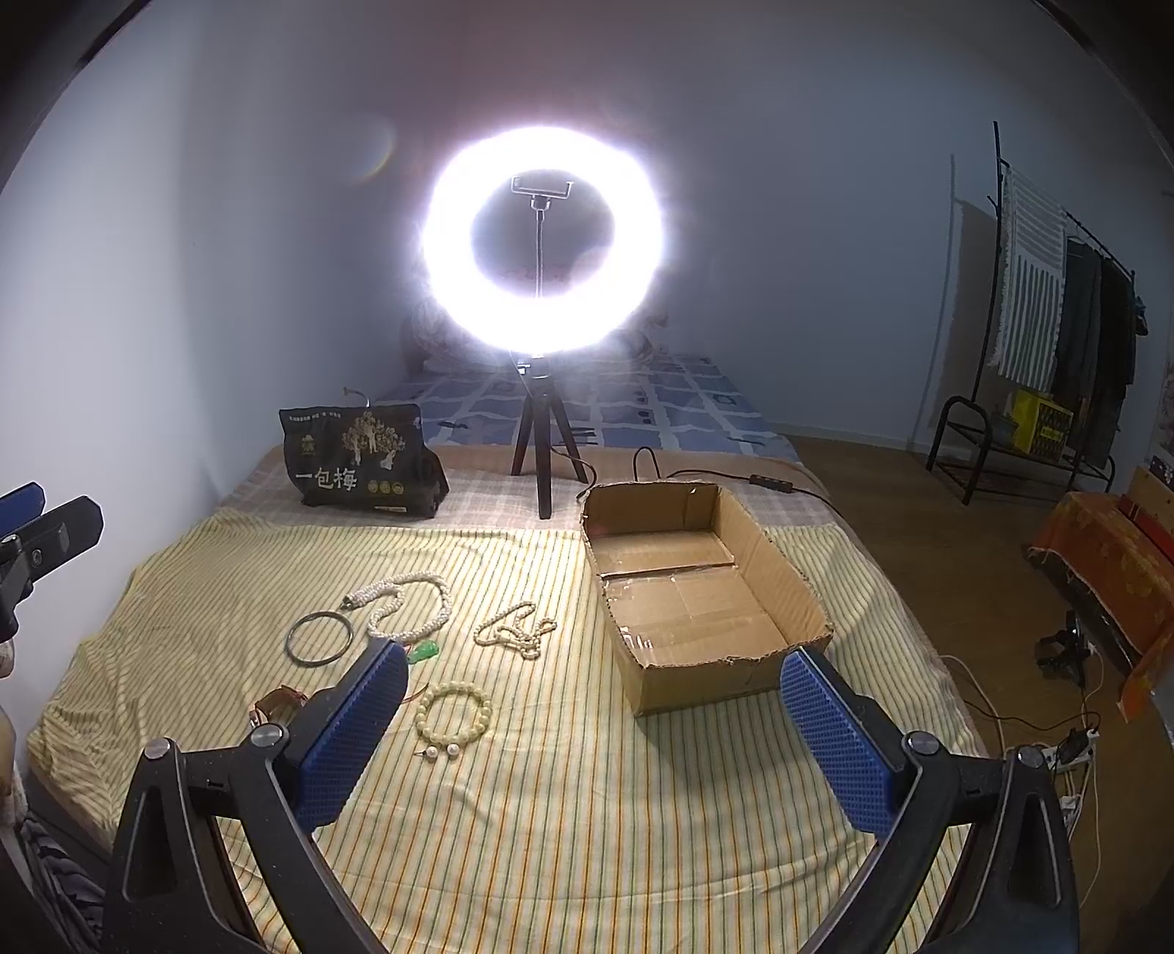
> Does the box near (706, 607) measure less than 40cm from side to side? True or false?
True.
> Depth-wise, the box near (706, 607) or the sheet near (585, 826): which comes first?
The sheet.
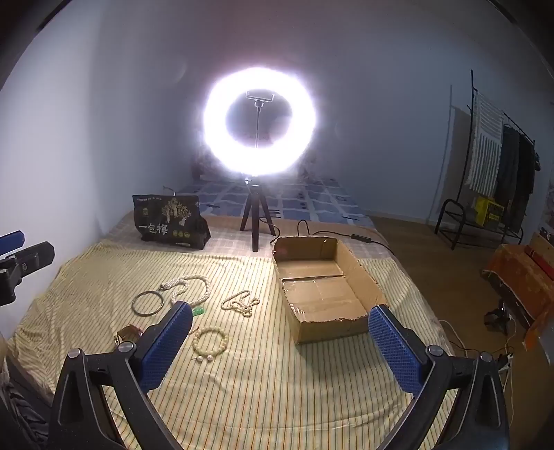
> Depth-wise, the clothes rack or the box near (329, 294): which comes first?
The box.
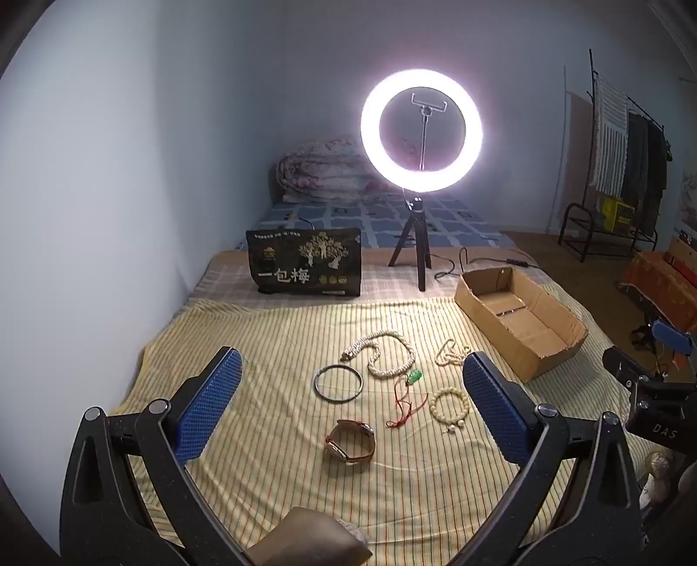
> Depth-wise, the striped cloth near (429, 486) or the tripod: which comes first?
The striped cloth.
